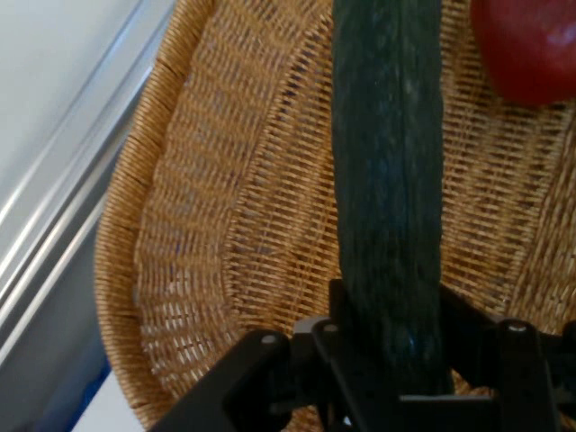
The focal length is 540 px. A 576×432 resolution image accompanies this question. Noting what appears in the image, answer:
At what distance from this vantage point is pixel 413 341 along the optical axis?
14.7 centimetres

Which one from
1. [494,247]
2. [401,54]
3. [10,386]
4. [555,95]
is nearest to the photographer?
[401,54]

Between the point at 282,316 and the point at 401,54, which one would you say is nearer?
the point at 401,54

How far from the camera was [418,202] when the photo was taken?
0.146 m

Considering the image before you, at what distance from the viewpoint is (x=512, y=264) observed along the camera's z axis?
0.294 meters

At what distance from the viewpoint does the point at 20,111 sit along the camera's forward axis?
442 mm

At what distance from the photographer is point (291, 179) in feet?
1.106

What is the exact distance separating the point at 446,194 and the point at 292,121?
0.338ft

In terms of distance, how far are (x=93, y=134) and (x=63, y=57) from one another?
0.075 metres

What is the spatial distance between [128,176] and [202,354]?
0.109 m

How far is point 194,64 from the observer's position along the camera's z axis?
32.0 cm

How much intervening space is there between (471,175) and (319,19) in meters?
0.134

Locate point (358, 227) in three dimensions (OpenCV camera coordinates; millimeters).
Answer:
(19, 3, 150)

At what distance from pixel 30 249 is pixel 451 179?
30.8 centimetres

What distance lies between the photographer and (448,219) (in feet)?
1.014

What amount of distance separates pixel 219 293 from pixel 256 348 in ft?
0.660

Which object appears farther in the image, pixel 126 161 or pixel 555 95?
pixel 126 161

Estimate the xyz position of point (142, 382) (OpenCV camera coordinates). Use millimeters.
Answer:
(-75, 86, 283)

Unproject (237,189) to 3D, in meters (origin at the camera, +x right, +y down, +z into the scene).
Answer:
(-0.032, -0.016, 0.335)

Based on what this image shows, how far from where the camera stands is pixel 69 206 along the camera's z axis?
16.16 inches

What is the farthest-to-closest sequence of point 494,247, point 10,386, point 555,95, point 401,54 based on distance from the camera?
point 10,386
point 494,247
point 555,95
point 401,54

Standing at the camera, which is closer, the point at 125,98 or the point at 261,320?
the point at 261,320

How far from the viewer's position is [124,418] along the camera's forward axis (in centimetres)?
36.0
